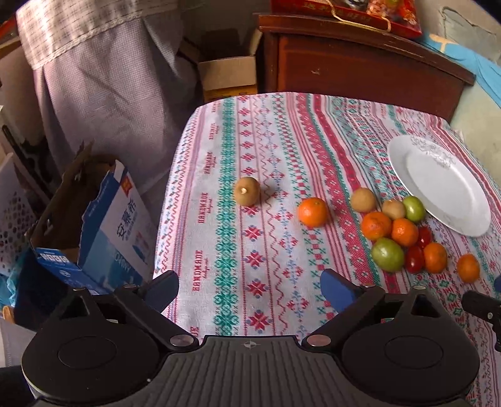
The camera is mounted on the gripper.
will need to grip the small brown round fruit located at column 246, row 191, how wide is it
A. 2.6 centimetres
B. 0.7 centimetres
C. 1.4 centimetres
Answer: A
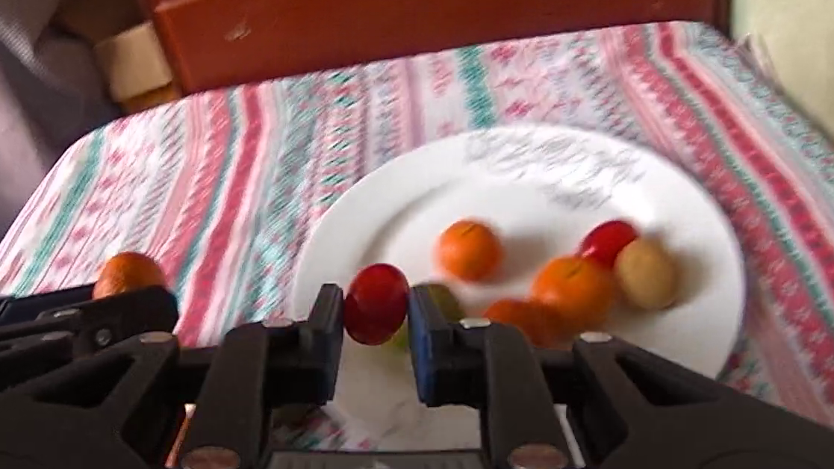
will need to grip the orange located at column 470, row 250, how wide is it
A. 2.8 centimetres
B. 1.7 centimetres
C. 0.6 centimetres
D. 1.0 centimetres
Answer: A
